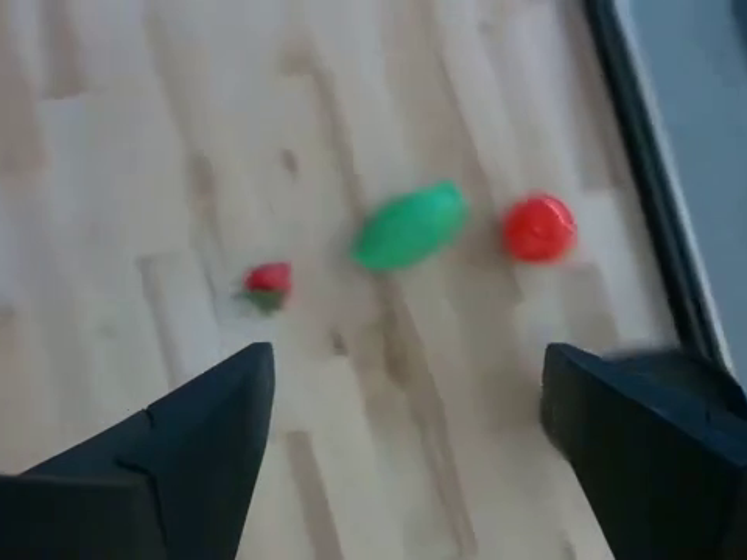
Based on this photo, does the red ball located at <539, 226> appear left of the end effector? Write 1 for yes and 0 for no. 0
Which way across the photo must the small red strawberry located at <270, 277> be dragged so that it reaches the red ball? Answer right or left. right
